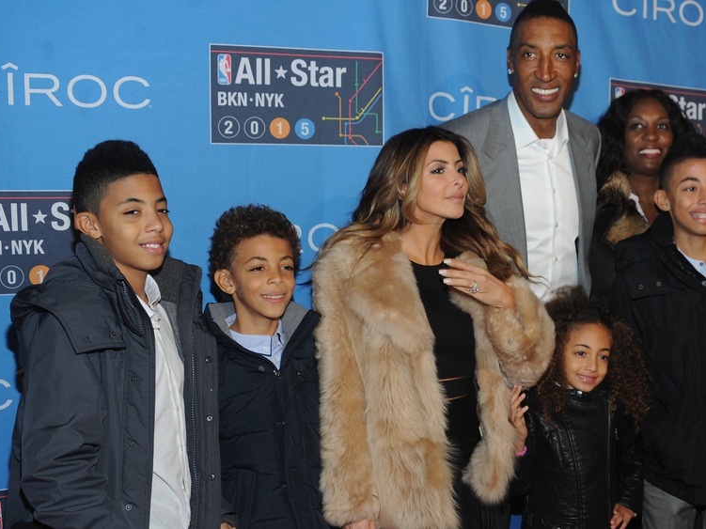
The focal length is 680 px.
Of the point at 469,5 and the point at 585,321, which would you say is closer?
the point at 585,321

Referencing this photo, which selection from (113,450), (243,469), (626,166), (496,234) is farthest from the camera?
(626,166)

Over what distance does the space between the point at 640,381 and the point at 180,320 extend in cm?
166

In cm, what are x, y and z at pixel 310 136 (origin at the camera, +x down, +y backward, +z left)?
(-56, -299, 18)

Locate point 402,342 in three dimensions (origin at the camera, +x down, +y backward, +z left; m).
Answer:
(0.26, -2.23, -0.17)

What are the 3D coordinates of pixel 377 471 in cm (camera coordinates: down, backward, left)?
(68, -221, -8)

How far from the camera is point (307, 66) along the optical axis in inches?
117

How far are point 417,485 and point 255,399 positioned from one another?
60 cm

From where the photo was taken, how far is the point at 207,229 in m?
2.90

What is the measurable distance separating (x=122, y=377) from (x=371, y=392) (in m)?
0.80

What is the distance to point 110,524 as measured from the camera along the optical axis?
1.73 metres

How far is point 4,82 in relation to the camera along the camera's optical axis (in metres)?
2.70

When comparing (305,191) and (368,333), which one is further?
(305,191)

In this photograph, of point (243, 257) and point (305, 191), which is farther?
point (305, 191)

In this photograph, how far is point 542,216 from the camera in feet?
9.21

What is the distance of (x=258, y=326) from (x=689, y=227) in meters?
1.67

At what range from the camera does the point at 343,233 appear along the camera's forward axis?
2.48m

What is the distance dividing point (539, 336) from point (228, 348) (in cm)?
106

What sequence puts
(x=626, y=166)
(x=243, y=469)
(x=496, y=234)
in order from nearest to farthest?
(x=243, y=469), (x=496, y=234), (x=626, y=166)

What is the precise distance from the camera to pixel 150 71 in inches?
111

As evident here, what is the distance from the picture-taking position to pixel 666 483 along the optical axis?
8.15 ft

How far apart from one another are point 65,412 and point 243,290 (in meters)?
0.72

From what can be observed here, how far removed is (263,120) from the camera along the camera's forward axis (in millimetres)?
2942
